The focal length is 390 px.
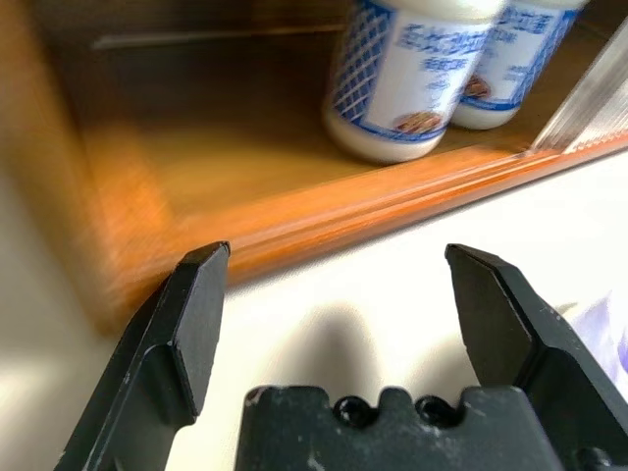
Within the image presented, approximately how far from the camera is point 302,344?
0.397ft

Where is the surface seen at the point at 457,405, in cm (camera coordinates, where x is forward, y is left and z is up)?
(6.2, -2.3, -2.7)

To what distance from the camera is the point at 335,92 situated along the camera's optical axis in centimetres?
16.9

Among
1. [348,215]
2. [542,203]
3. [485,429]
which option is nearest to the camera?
[485,429]

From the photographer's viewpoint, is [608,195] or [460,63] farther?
[608,195]

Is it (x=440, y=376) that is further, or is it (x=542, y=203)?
(x=542, y=203)

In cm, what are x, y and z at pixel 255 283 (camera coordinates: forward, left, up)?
(13.3, 2.0, -1.6)

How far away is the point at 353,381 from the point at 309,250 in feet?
0.150

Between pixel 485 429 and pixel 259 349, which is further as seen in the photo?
pixel 259 349

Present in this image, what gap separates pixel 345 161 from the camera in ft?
0.559

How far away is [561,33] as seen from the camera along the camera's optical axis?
0.163 metres

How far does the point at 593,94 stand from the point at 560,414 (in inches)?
6.13

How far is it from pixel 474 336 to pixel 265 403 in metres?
0.059

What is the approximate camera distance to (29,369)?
0.336ft

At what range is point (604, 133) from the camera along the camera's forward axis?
194 millimetres

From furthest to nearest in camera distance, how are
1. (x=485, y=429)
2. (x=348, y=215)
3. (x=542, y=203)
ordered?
1. (x=542, y=203)
2. (x=348, y=215)
3. (x=485, y=429)

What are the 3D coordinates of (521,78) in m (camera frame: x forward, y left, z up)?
(0.175, -0.094, 0.072)

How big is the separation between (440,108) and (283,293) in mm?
98

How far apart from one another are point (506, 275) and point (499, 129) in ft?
0.447

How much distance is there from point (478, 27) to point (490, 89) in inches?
2.03

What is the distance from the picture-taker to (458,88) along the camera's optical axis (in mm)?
156

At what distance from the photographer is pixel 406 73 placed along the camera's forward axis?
0.143 meters

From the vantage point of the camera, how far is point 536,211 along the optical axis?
18.0 cm
